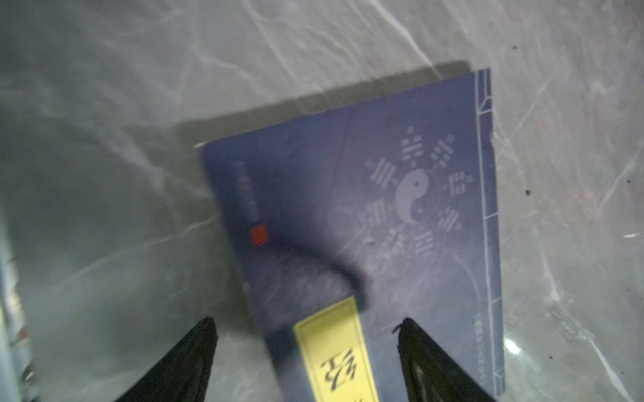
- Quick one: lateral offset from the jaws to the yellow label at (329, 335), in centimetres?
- right 0.8 centimeters
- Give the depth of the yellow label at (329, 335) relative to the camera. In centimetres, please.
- around 10.1 centimeters
